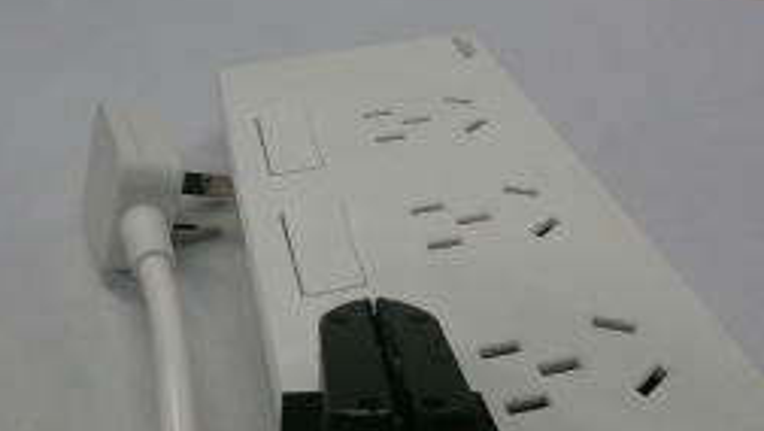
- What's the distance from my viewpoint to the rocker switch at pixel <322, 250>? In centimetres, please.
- That's 14.4 centimetres.
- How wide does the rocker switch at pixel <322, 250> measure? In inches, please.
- The rocker switch at pixel <322, 250>: about 0.5 inches.
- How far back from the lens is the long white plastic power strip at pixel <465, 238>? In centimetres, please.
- The long white plastic power strip at pixel <465, 238> sits about 14.5 centimetres away.
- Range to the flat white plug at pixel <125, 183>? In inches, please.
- Maybe 6.1 inches.
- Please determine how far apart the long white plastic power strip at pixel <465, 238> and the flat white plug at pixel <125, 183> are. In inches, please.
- I get 3.1 inches.
